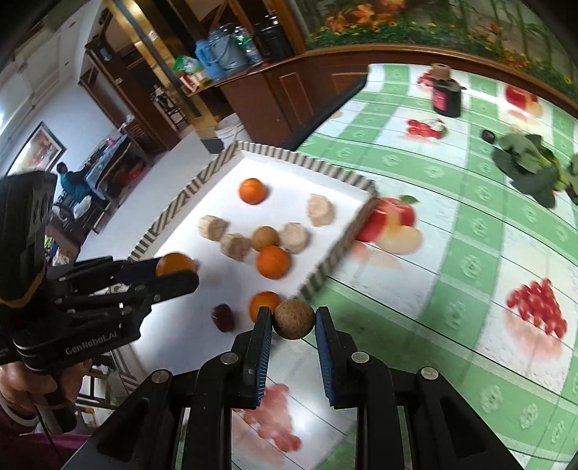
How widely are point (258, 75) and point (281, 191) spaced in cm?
120.2

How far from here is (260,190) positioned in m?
0.271

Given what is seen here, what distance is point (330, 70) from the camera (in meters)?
1.022

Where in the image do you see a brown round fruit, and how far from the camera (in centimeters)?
(294, 318), 10.9 centimeters

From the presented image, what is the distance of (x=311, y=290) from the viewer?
18.9 centimetres

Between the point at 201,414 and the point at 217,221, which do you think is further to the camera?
the point at 217,221

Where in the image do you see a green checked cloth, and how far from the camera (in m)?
(454, 252), 0.173 m

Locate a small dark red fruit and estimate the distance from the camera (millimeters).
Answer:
(223, 316), 198 millimeters

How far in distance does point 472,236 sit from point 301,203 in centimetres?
19.2

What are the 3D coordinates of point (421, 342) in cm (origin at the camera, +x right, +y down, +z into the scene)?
(10.5, 8.2, 14.5)

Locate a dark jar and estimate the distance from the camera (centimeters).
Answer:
(447,96), 25.5 centimeters

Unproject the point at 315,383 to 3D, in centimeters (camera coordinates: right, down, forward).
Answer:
(2.2, 11.8, 15.5)

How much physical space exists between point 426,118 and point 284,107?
1175mm

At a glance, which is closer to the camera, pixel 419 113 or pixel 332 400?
pixel 332 400

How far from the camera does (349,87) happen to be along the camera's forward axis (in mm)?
442

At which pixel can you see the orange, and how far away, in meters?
(174, 263), 0.165 meters

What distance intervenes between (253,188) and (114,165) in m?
3.643

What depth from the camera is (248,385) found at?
0.064 m

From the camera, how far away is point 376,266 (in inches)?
7.75

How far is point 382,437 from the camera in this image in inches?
1.44

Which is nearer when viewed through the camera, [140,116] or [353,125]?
[353,125]

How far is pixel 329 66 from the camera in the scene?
3.275 ft
